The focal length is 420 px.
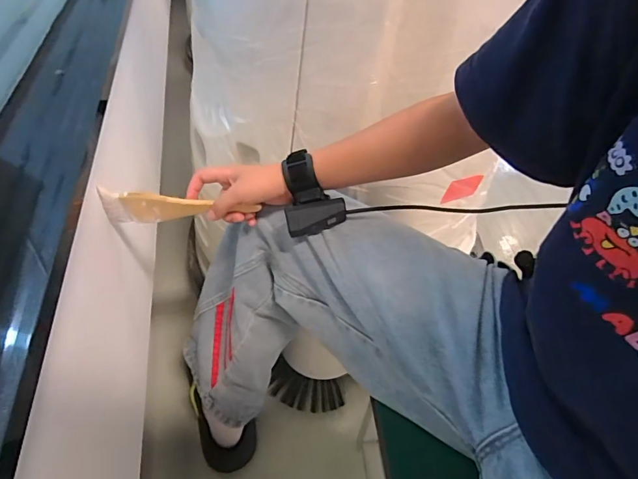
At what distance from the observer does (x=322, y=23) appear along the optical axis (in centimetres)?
47.2

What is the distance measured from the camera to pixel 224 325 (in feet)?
2.126

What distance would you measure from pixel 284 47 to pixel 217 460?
0.640 metres

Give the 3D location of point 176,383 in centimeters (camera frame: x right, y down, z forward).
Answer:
(-27.8, 28.0, 82.2)

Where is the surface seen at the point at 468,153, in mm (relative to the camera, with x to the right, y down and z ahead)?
(156, -90, 439)

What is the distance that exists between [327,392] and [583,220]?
642 mm

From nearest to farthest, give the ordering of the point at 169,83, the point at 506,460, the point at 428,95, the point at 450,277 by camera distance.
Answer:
the point at 506,460 < the point at 450,277 < the point at 428,95 < the point at 169,83

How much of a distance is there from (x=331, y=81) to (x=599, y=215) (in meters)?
0.348

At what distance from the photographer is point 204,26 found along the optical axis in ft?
1.905

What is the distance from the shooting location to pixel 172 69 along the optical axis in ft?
6.297

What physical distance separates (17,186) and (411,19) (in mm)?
502

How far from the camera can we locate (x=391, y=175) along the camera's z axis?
0.467 m

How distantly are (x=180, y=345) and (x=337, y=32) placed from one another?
2.186 ft

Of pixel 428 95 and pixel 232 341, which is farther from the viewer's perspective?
pixel 232 341

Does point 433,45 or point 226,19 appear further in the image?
point 226,19

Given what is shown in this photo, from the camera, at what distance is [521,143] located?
0.310m

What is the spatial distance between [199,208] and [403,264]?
0.813 feet

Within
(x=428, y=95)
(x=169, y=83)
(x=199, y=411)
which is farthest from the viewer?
(x=169, y=83)

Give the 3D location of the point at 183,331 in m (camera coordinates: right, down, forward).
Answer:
(-0.285, 0.193, 0.884)

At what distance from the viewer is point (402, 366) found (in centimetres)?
45.8

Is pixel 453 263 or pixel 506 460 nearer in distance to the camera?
pixel 506 460

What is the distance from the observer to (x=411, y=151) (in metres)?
0.438

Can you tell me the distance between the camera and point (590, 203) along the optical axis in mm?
248
